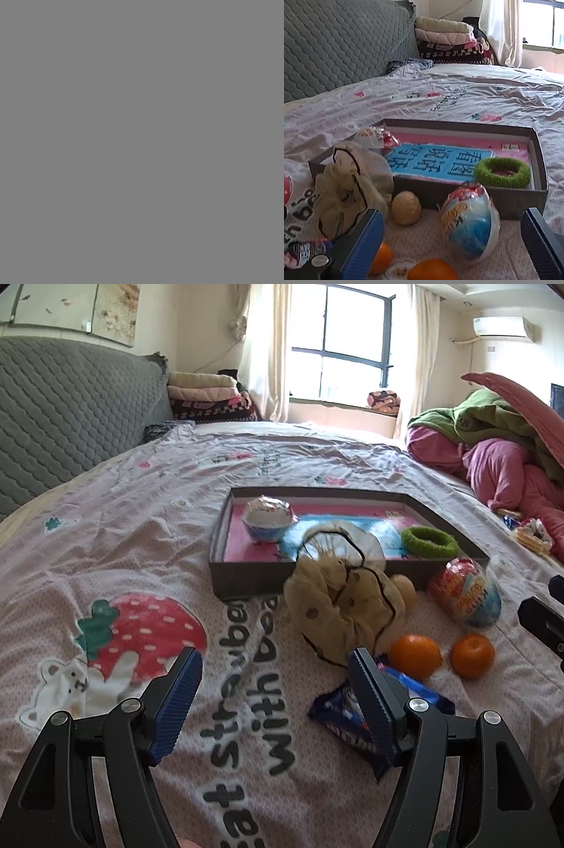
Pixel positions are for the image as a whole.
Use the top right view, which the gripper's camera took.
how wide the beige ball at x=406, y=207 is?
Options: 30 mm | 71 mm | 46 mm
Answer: 30 mm
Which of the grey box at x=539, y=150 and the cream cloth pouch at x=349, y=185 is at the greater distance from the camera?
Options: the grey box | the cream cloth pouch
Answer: the grey box
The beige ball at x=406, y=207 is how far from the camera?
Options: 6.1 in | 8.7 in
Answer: 8.7 in
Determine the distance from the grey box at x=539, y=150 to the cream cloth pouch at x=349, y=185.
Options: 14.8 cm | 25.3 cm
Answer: 25.3 cm
